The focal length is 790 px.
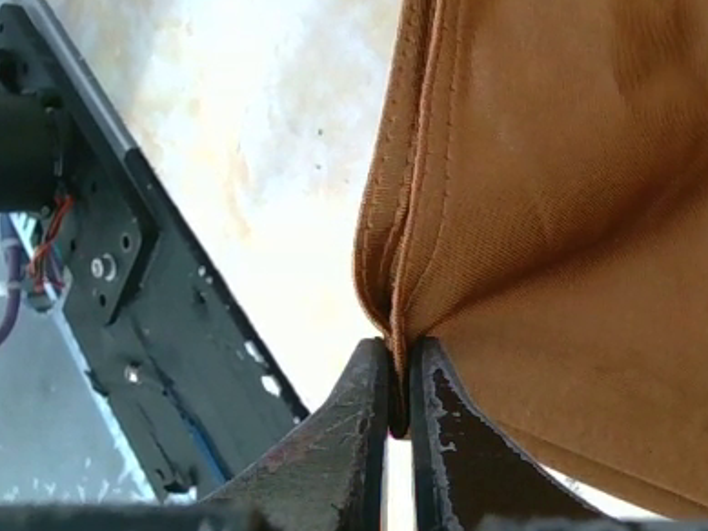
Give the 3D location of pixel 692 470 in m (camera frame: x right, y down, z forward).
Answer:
(0.074, 0.044, 0.165)

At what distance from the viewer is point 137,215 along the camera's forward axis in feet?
1.24

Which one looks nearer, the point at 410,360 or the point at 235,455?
the point at 410,360

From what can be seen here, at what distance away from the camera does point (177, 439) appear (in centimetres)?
37.3

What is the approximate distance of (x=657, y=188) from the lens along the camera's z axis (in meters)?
0.17

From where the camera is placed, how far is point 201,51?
1.129 ft

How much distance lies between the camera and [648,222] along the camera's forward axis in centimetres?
16.6

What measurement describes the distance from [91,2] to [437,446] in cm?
38.2

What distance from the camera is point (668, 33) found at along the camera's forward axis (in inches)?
6.52

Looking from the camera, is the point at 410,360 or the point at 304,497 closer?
the point at 304,497

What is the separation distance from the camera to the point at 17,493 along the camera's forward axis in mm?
524

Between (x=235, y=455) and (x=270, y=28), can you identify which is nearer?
(x=270, y=28)

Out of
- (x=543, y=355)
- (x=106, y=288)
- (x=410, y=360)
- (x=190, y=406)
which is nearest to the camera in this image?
(x=410, y=360)

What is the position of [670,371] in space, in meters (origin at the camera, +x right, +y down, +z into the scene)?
(0.067, 0.023, 0.162)

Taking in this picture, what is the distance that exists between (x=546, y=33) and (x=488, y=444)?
0.10 m

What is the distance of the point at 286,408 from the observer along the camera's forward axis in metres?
0.32

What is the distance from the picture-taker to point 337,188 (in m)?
0.29

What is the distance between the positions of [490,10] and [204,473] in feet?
0.87

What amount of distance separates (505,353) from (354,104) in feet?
0.48

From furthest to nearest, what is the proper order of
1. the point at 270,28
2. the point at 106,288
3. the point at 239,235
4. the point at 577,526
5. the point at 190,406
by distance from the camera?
the point at 106,288 > the point at 190,406 > the point at 239,235 > the point at 270,28 > the point at 577,526

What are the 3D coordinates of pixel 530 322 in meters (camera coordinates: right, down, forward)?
(0.035, 0.011, 0.154)

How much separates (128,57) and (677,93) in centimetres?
29.4
